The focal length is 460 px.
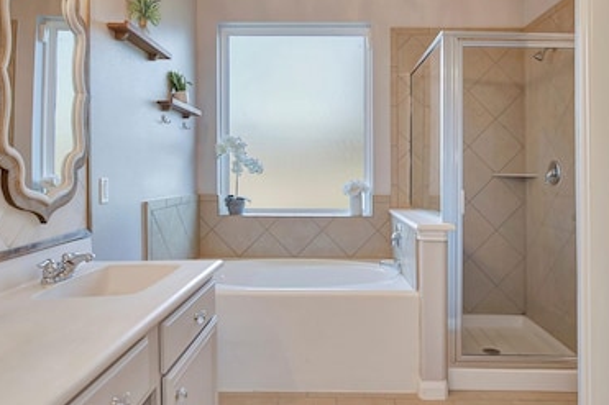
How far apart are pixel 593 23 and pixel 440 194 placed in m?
1.48

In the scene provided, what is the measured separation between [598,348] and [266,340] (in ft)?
5.43

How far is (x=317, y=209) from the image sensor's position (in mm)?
3559

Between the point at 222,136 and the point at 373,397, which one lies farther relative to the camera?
the point at 222,136

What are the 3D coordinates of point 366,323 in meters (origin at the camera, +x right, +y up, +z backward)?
(0.34, -0.65, -2.48)

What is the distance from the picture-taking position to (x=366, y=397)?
2452 mm

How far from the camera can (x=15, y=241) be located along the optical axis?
57.2 inches

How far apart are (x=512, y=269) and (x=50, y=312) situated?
8.67ft

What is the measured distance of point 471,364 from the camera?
2.54 m

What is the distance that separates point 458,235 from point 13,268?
2.15 meters

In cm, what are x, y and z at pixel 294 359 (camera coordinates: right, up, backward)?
(-4, -84, -252)

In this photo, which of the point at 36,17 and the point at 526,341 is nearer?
the point at 36,17

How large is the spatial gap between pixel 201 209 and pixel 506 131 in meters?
2.19

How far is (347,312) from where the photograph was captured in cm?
249

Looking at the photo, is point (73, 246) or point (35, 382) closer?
point (35, 382)

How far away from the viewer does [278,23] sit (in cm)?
338

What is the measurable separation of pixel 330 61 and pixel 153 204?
1.77 meters

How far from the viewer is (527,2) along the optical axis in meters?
3.17

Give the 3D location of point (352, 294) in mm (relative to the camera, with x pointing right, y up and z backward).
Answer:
(264, -490, -2488)

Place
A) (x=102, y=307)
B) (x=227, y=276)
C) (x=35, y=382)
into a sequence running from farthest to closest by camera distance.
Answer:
(x=227, y=276)
(x=102, y=307)
(x=35, y=382)

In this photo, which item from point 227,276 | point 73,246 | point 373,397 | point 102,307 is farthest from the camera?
point 227,276

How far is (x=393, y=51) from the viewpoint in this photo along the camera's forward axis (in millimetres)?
3339

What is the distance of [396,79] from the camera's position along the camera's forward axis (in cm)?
336
